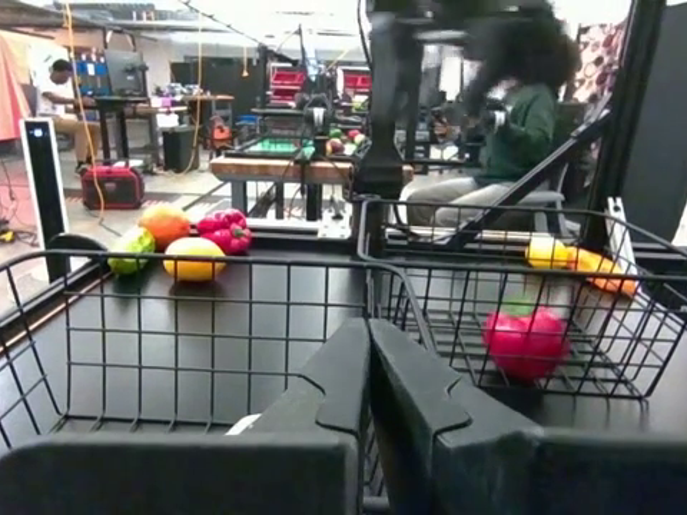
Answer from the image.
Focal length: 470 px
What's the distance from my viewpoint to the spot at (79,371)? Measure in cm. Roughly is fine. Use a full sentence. The distance between the lens and the spot at (79,371) is 40 centimetres.
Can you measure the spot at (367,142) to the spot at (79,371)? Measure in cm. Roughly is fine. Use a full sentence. The direct distance between the spot at (367,142) and the spot at (79,371) works out to 48 centimetres.
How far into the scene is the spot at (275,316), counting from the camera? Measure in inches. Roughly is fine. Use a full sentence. The spot at (275,316) appears at a camera distance of 21 inches.
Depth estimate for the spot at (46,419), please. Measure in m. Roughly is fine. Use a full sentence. The range from the camera to the spot at (46,419) is 0.34 metres.
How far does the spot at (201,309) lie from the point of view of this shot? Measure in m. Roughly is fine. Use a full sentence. The camera sees the spot at (201,309) at a depth of 0.54 metres.
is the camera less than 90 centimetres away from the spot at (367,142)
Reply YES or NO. YES
